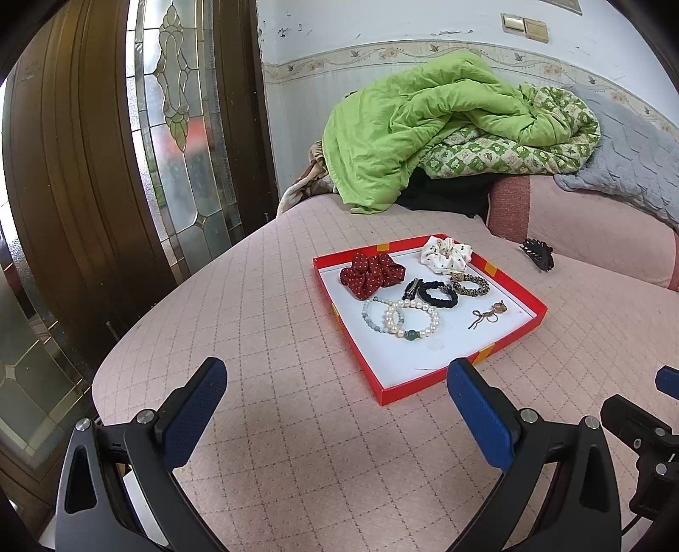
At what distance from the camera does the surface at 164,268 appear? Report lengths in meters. 0.706 meters
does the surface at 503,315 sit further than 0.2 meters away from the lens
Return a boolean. true
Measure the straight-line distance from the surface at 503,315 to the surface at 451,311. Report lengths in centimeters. 7.9 centimeters
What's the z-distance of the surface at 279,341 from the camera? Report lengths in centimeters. 31.3 centimeters
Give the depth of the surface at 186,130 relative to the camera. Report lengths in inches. 25.5 inches
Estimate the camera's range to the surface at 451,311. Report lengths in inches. 12.9 inches
